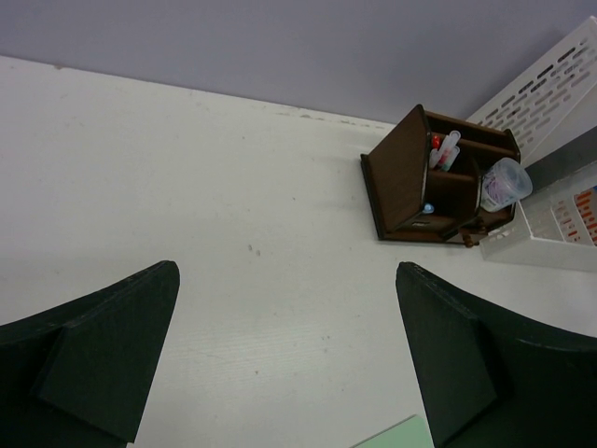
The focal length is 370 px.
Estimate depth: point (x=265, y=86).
20.4 in
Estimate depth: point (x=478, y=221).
20.8 in
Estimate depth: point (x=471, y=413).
3.4 in
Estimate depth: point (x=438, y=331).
4.2 in
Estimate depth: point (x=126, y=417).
4.2 in
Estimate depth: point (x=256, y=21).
16.8 in
